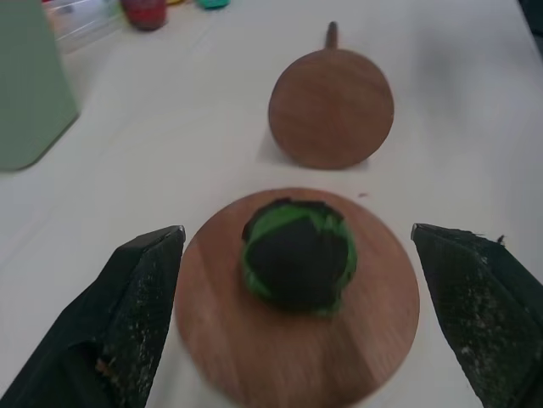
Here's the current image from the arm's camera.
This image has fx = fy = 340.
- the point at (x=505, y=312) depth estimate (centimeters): 6.4
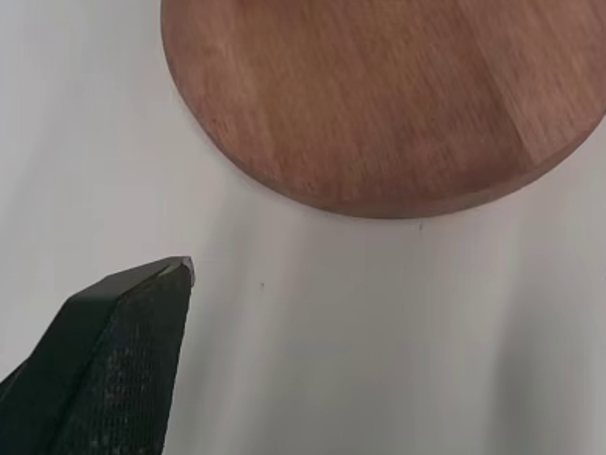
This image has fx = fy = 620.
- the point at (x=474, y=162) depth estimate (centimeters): 15.0
